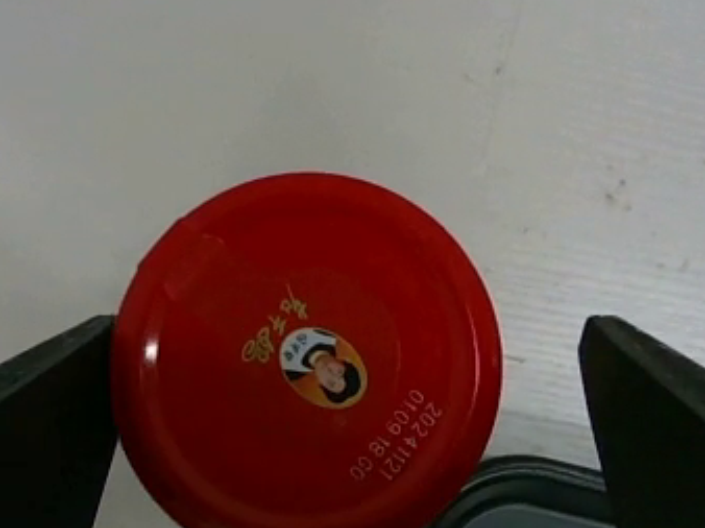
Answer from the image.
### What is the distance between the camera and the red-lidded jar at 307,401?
134 mm

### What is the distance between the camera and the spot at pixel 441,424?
133 mm

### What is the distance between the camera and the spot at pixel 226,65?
287 mm

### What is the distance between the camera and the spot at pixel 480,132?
280 mm

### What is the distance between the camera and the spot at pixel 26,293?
276 mm

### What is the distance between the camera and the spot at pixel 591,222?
273 mm

